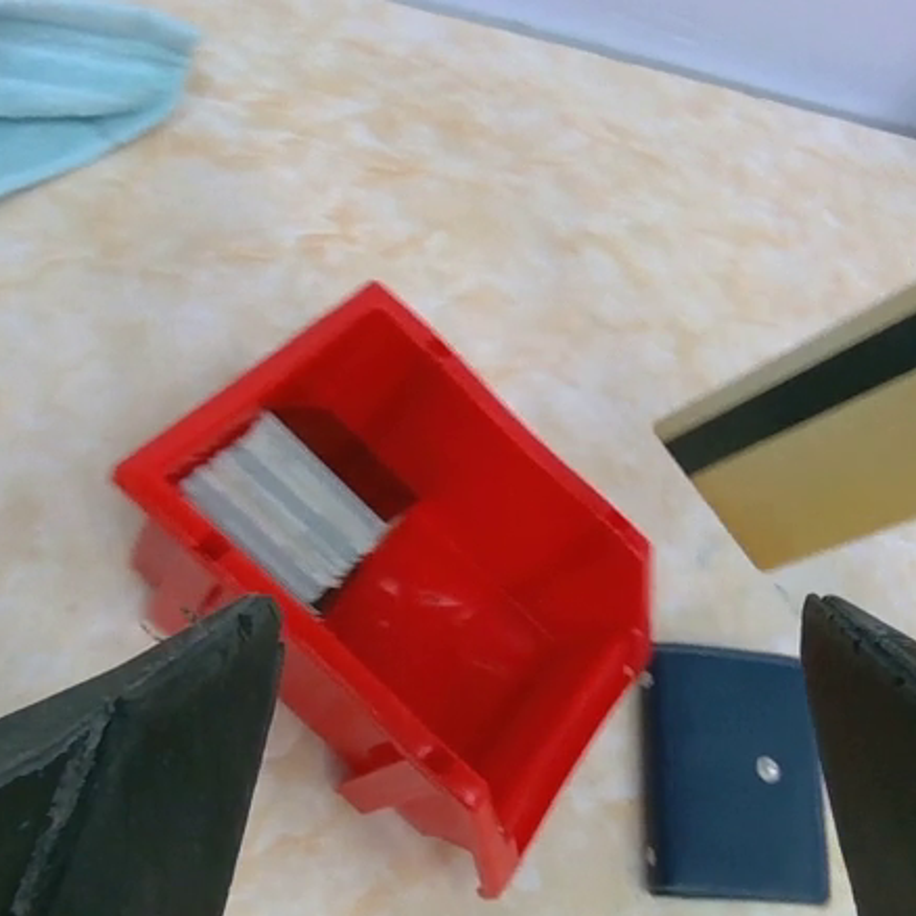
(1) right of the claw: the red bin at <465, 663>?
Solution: no
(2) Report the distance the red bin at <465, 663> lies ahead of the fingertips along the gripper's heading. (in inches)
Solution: 4.1 inches
